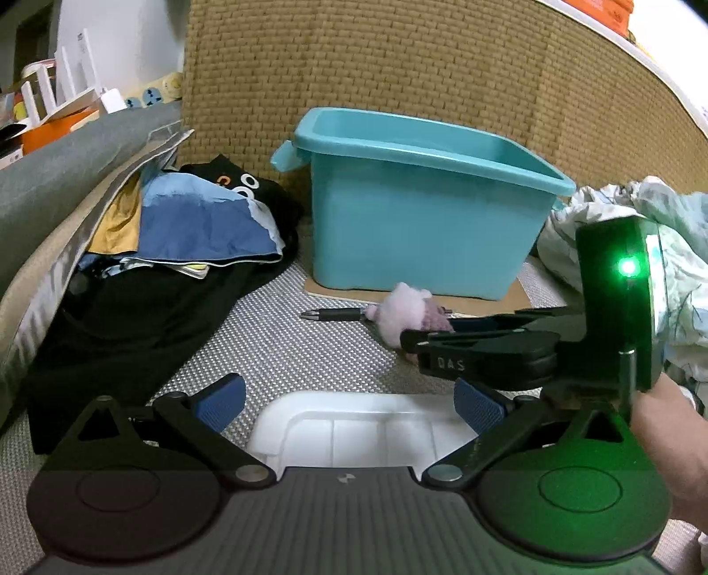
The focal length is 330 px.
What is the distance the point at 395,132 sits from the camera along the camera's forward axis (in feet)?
1.21

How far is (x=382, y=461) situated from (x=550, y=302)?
29.7cm

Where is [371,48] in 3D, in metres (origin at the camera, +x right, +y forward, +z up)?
(0.030, 0.358, 0.339)

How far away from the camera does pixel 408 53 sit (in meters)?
0.36

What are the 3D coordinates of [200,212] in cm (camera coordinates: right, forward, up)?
(-15.2, 30.7, 8.6)

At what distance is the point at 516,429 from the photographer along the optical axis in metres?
0.07

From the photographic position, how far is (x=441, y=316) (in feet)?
0.85

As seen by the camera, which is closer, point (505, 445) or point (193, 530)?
point (193, 530)

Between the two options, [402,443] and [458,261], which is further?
[458,261]

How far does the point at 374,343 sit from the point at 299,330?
2.62 inches

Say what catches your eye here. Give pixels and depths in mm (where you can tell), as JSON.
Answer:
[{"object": "crumpled floral cloth", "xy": [677, 247]}, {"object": "white plastic lid", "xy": [354, 433], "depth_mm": 202}, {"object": "woven headboard", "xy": [398, 67], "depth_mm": 371}]

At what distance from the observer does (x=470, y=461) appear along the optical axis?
0.06 m

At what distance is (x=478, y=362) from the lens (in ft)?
0.52

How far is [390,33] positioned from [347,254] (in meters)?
0.33

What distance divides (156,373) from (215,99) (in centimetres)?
40.2

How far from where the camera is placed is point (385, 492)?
56 millimetres

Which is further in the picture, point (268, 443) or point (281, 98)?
point (281, 98)

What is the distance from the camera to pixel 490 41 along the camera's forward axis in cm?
33.4
